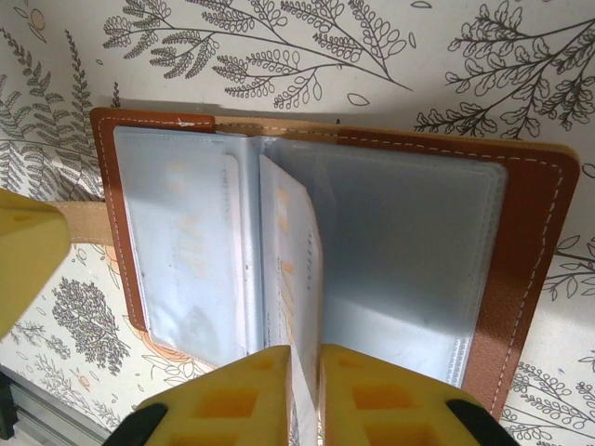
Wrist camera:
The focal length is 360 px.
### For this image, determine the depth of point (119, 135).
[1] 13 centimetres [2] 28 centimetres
1

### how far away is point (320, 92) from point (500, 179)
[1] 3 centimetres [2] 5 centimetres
2

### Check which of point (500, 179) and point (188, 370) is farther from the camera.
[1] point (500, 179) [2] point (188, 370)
2

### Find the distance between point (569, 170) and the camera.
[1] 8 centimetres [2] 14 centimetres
1

